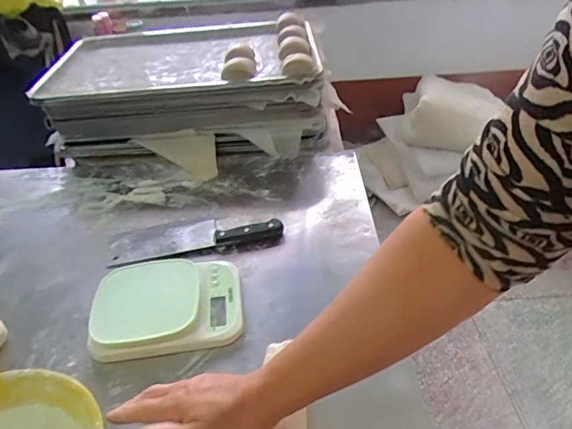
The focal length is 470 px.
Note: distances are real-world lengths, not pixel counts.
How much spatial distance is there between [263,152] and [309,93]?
16.8cm

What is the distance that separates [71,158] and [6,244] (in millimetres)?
307

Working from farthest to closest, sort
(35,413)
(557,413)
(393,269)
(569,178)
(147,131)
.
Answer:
1. (557,413)
2. (147,131)
3. (35,413)
4. (393,269)
5. (569,178)

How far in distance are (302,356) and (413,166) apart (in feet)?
5.725

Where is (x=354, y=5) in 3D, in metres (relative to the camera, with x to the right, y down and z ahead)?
(0.308, -0.941, 2.120)

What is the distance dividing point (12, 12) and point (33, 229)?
64.78 inches

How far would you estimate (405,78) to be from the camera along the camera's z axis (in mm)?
2200

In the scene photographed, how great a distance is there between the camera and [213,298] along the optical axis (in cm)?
64.2

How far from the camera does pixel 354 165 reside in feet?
3.006

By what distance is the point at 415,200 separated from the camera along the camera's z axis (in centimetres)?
194.8

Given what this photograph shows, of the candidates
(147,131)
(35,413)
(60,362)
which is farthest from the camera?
(147,131)

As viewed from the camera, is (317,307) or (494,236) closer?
(494,236)

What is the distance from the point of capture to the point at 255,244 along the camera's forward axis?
2.450 feet

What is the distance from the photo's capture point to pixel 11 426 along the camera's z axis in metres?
0.472

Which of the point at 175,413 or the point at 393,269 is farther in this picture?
the point at 175,413

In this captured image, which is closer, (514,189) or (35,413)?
(514,189)

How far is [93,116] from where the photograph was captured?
99.0 cm

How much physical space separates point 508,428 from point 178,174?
42.76 inches

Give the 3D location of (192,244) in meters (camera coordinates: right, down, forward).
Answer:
(-0.150, 0.049, 0.755)

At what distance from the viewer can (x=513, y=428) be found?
125.9 centimetres

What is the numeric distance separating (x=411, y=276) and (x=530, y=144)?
130 mm

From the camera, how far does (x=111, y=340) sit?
0.579 metres

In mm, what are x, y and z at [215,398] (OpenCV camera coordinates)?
(-61, 159, 407)
